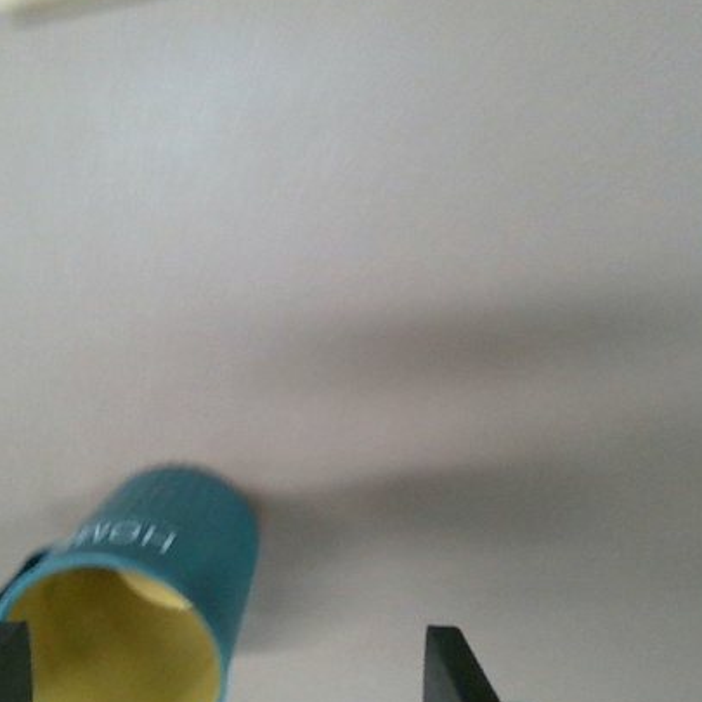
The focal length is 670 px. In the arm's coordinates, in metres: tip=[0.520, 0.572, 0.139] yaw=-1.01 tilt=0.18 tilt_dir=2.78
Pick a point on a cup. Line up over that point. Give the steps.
Cup: pixel (123, 669)
Where the gripper would land: (297, 460)
Error right in the image ≈ -0.064 m
Error up in the image ≈ -0.071 m
Image right, in the arm's axes = (cos(yaw), sin(yaw)) = (cos(-1.01), sin(-1.01)) = (0.532, -0.847)
Image up, in the arm's axes = (-sin(yaw), cos(yaw)) = (0.847, 0.532)
Move = error right × image right + error up × image up = -0.064 × (0.532, -0.847) + (-0.071) × (0.847, 0.532) = (-0.094, 0.016) m
New position = tip + move = (0.520, 0.572) + (-0.094, 0.016) = (0.426, 0.588) m
Length of the move = √((-0.094)² + 0.016²) = 0.095 m
Lined up before moving (within 0.02 m)? 0.095 ≥ 0.02, so no
